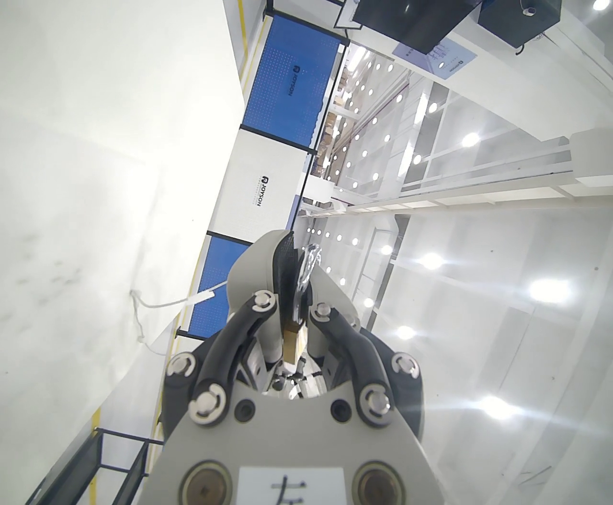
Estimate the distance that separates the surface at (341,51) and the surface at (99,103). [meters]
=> 3.773 meters
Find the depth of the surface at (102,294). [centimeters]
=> 24.0 centimeters
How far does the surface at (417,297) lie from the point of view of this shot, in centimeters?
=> 566.7 centimeters
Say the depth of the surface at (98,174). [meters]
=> 0.181 meters
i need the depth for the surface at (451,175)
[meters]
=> 4.989 meters
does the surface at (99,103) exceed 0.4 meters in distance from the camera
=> no
